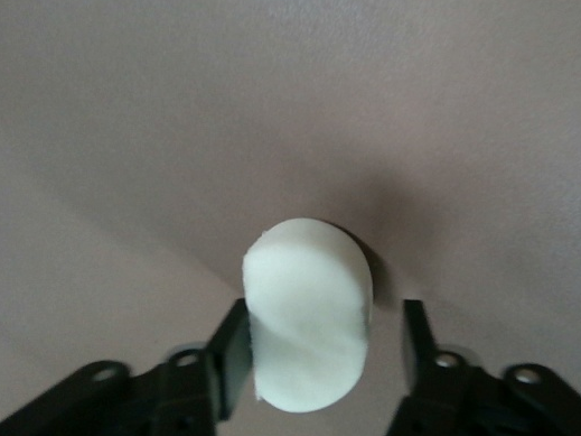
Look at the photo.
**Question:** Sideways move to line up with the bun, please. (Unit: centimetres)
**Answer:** 0.4 centimeters left

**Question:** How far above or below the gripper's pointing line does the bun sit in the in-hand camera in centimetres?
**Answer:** 1.9 centimeters up

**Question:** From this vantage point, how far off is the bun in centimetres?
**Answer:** 14.0 centimeters

